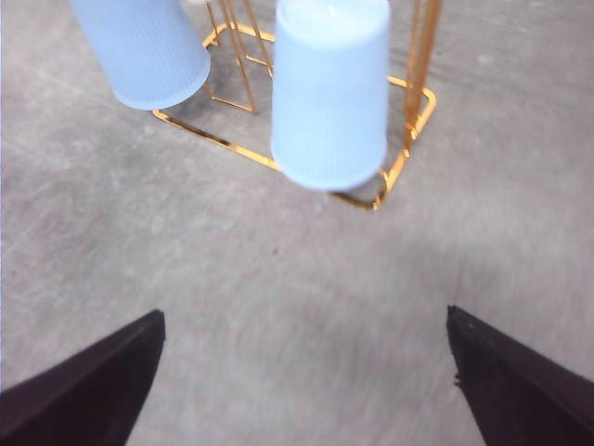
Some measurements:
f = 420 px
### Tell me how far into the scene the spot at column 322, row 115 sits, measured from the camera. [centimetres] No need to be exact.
~24 centimetres

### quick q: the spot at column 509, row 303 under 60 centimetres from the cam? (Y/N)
Y

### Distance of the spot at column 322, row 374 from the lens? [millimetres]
~271 millimetres

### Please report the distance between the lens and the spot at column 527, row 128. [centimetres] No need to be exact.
~34 centimetres

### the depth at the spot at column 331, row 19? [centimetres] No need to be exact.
~21 centimetres

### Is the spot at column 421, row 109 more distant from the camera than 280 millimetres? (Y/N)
Y

